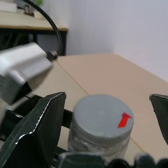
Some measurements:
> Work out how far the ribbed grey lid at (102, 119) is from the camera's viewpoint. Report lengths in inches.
4.1 inches.
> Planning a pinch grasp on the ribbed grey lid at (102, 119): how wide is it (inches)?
1.8 inches.
